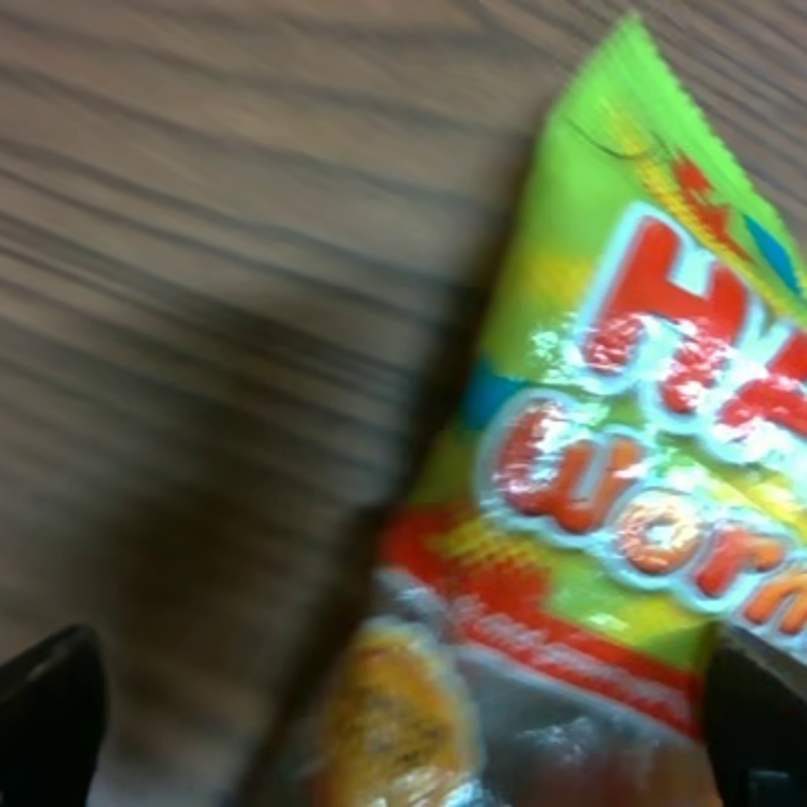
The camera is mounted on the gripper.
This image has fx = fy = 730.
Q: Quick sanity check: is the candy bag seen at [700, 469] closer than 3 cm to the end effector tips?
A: No.
